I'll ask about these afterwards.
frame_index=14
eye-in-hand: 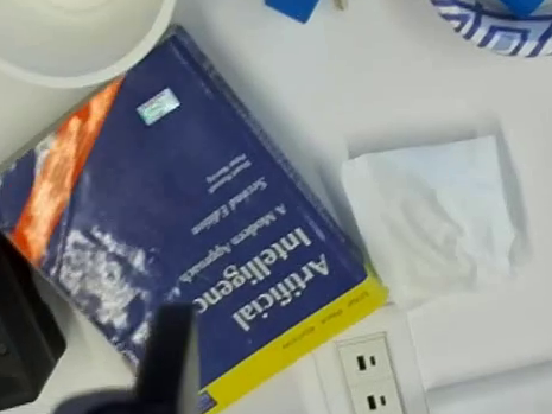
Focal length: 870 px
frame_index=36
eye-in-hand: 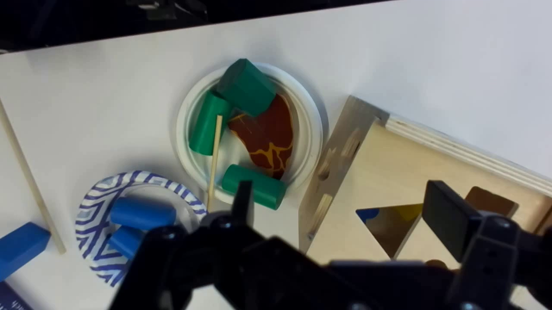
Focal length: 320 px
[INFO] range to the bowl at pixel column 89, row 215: 33 centimetres
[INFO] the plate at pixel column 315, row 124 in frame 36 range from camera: 31 centimetres
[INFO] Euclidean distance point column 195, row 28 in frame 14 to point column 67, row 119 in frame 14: 11 centimetres
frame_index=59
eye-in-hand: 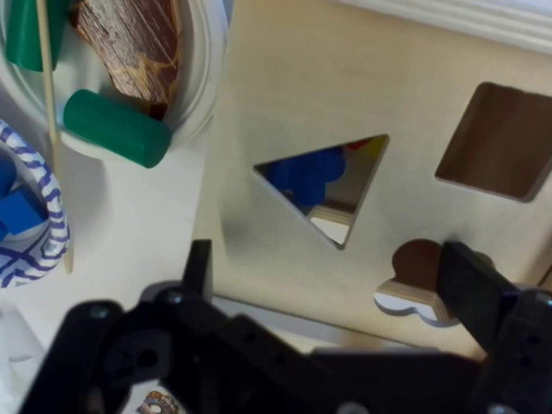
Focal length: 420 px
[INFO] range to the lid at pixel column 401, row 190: 16 centimetres
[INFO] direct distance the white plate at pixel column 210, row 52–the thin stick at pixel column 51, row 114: 11 centimetres
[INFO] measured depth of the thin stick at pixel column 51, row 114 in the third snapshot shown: 26 centimetres
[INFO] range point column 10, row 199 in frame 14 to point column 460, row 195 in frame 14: 31 centimetres
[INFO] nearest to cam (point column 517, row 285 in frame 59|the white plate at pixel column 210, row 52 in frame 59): Point column 517, row 285 in frame 59
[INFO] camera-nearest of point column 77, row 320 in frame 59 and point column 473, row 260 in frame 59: Point column 77, row 320 in frame 59
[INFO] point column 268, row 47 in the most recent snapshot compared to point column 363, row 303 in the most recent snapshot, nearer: Point column 268, row 47 in the most recent snapshot
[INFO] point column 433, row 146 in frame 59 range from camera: 15 centimetres
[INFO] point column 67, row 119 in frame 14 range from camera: 59 centimetres
